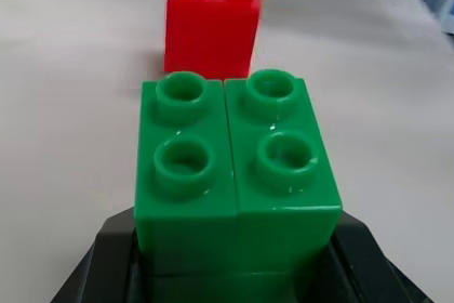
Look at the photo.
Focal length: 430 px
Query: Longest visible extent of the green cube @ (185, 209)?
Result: 3.9 cm
